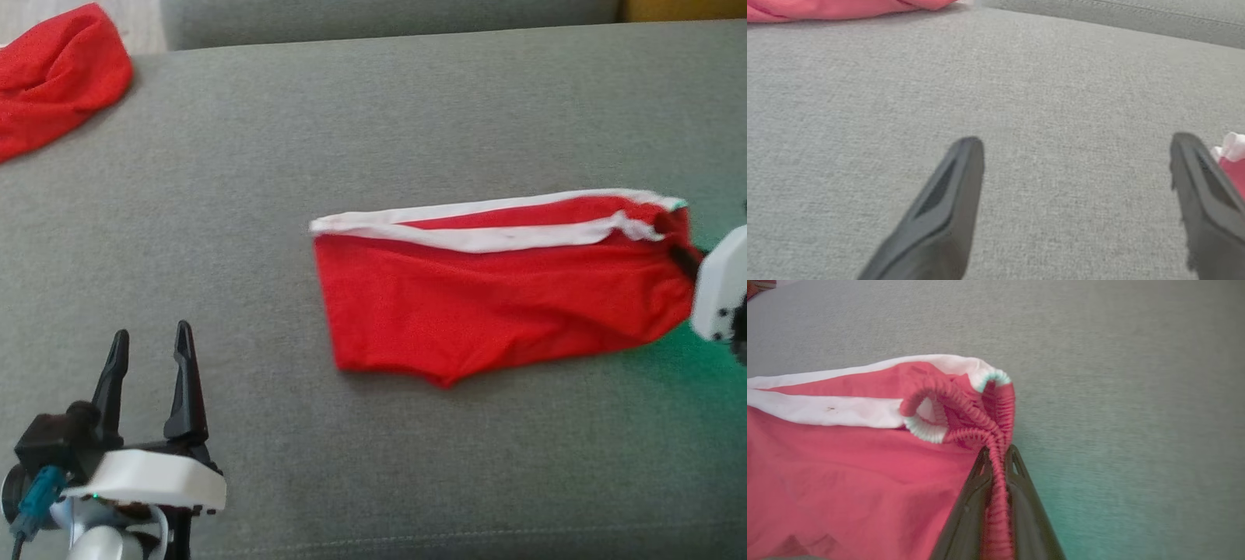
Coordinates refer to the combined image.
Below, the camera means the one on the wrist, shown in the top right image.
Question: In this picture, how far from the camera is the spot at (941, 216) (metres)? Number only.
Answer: 0.083

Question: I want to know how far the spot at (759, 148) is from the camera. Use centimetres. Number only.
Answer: 25.8

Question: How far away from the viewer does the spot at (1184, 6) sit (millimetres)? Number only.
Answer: 573

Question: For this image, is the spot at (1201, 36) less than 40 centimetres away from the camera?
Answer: No

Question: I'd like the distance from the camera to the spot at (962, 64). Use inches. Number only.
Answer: 13.2

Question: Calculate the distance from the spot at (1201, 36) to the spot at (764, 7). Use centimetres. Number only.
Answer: 48.4

